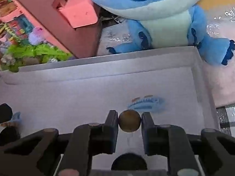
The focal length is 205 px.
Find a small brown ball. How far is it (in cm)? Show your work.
Pixel: (129, 121)
Endpoints: (129, 109), (129, 132)
Apparent span = 132 − 109 = 23 px
Physical span ≈ 1.5 cm
Depth = focal length × physical span ÷ apparent span = 205 × 1.5 ÷ 23 = 13.4 cm
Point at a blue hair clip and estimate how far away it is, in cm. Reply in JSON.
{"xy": [145, 104], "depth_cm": 20.6}
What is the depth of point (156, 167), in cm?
16.9
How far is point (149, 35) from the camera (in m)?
0.235
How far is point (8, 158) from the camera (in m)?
0.058
